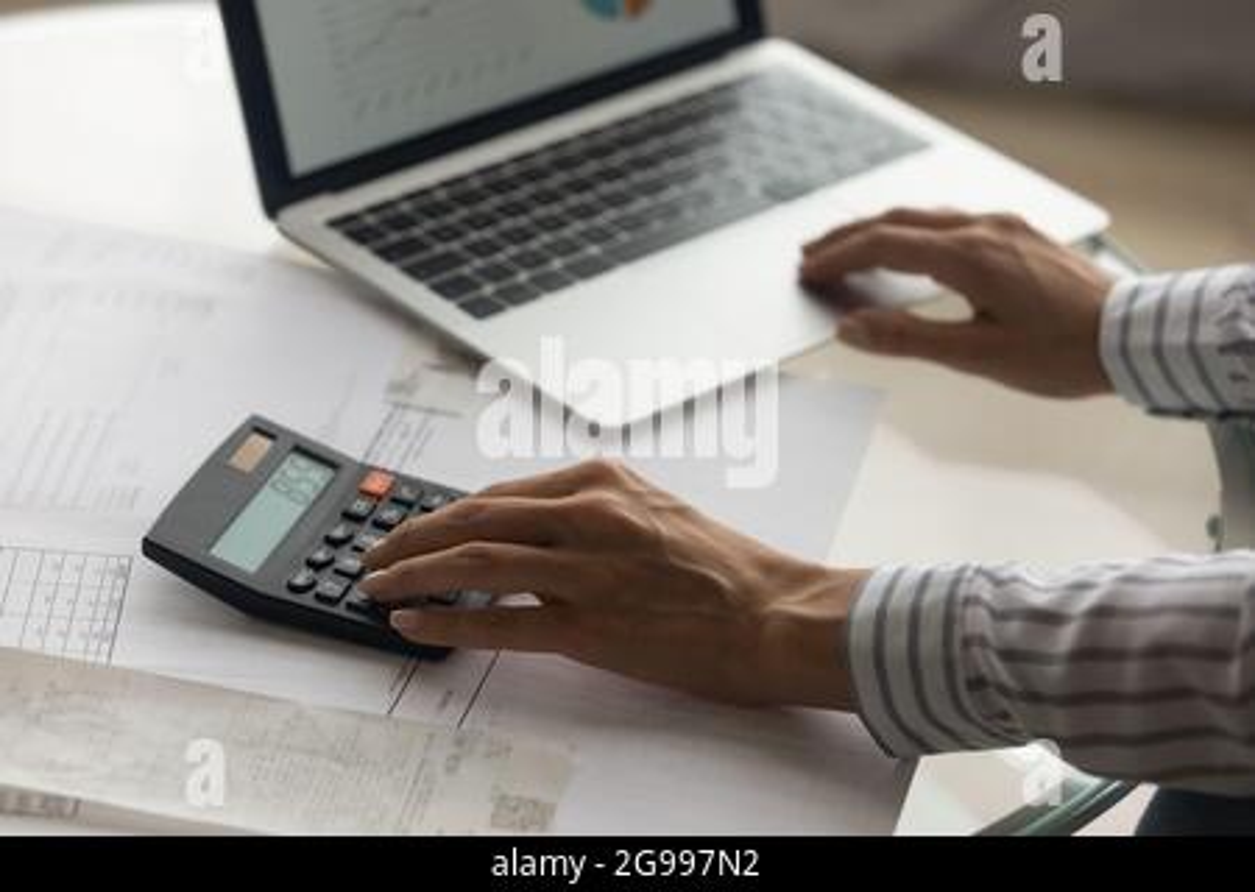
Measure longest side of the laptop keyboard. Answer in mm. around 254 mm
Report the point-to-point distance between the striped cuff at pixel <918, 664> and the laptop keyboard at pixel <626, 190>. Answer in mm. The distance is about 384 mm.
